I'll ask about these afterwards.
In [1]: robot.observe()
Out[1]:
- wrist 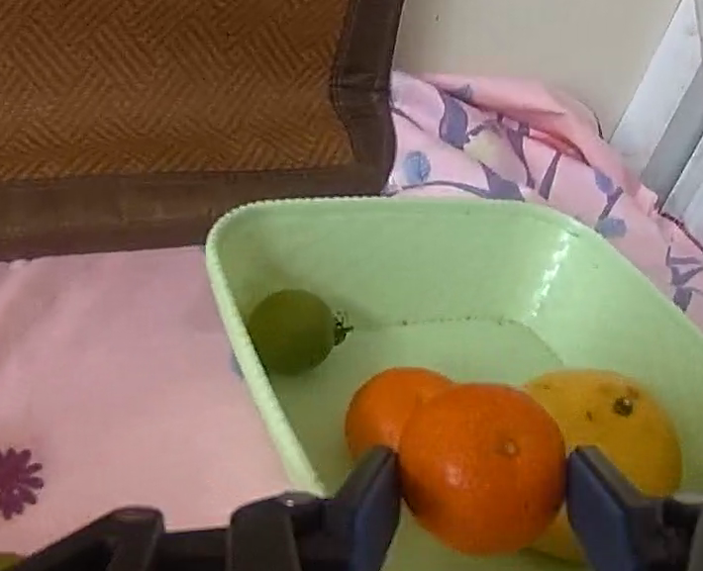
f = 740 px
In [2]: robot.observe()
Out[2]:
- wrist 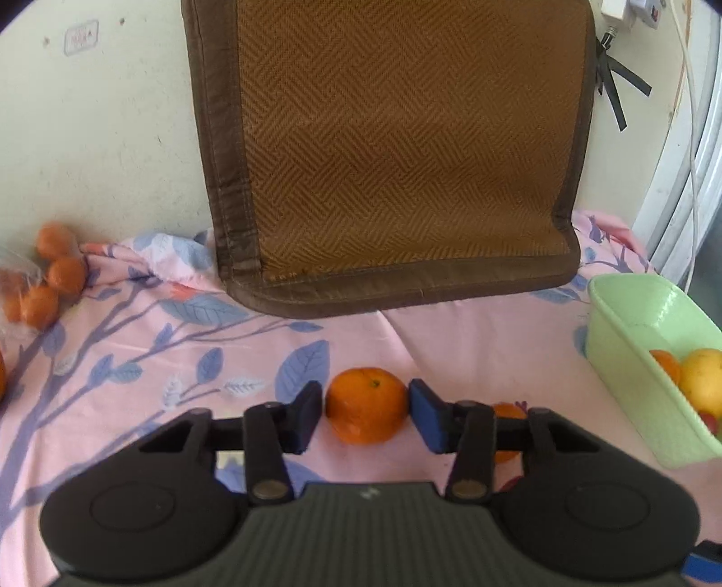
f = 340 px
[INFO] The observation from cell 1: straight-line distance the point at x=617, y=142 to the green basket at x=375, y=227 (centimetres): 36.4
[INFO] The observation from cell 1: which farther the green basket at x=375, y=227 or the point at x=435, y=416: green basket at x=375, y=227
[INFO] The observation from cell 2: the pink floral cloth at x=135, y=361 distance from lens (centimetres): 17.0
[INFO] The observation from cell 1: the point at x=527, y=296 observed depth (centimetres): 31.3
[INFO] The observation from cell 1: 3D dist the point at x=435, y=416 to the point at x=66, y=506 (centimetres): 12.1
